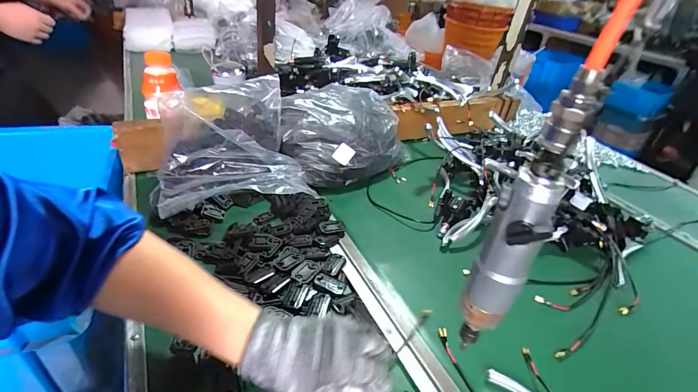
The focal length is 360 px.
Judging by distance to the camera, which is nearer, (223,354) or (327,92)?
(223,354)

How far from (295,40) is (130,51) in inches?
23.84

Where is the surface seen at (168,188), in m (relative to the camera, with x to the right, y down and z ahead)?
(-0.275, -0.011, 0.544)

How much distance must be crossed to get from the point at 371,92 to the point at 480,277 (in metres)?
0.557

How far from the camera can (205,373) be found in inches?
14.02

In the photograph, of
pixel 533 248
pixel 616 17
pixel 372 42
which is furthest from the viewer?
pixel 372 42

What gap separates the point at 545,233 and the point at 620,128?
2670 mm

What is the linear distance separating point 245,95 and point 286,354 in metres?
0.438

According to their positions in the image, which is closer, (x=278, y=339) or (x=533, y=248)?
(x=533, y=248)

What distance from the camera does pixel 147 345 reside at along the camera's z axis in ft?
1.229

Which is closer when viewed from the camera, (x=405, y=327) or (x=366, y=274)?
(x=405, y=327)

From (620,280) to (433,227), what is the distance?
29.4cm

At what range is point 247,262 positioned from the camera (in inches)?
19.10

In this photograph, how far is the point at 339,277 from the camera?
0.484m

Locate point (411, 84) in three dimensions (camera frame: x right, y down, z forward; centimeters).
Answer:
(16.5, -29.3, 93.7)

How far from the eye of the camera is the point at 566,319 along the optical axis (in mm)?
480

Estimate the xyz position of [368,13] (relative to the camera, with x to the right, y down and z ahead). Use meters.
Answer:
(0.086, -0.789, 1.536)

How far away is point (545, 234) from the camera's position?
0.776ft

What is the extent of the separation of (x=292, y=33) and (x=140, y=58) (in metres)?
0.558

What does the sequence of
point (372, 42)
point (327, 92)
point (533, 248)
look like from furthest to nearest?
point (372, 42) → point (327, 92) → point (533, 248)

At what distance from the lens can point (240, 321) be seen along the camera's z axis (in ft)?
1.086

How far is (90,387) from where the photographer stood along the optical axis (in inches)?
20.56

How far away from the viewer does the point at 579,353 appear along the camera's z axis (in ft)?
1.439
